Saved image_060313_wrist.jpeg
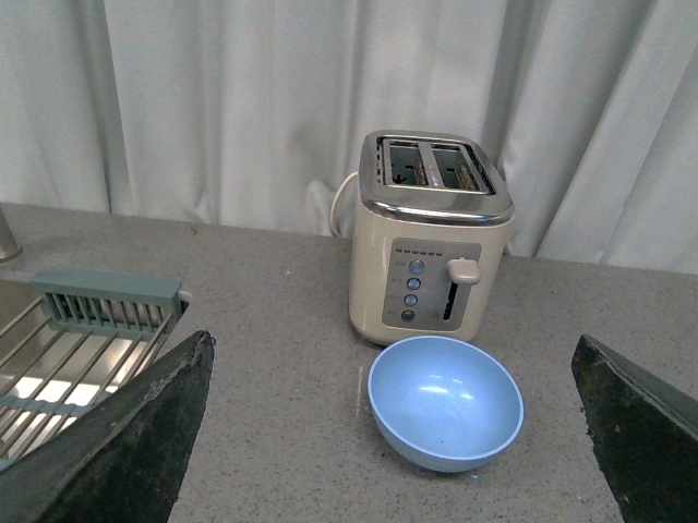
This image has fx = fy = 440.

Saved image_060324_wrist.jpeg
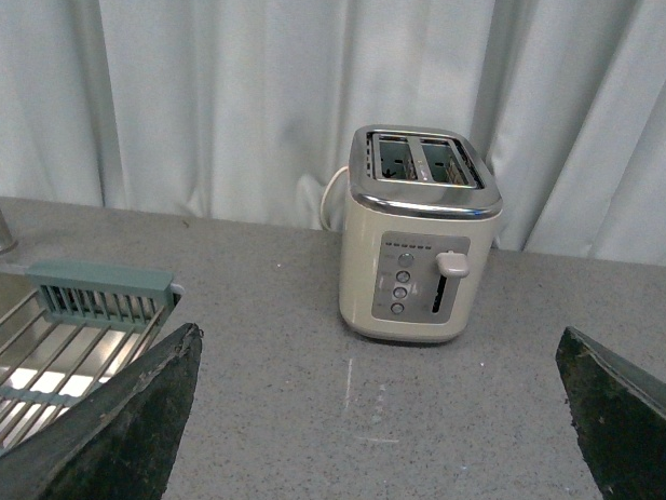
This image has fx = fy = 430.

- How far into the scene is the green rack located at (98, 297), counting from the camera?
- 0.548 m
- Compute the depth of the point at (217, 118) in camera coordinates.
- 0.618 m
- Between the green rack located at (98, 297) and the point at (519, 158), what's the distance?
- 0.587 m
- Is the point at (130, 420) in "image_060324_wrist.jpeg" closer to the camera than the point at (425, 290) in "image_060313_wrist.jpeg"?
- yes
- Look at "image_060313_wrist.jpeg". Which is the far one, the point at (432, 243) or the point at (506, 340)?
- the point at (506, 340)
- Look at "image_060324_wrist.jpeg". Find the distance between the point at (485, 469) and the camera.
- 0.367 m
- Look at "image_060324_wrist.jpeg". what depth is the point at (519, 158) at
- 0.589 m
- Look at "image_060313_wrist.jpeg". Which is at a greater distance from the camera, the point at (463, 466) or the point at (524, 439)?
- the point at (524, 439)
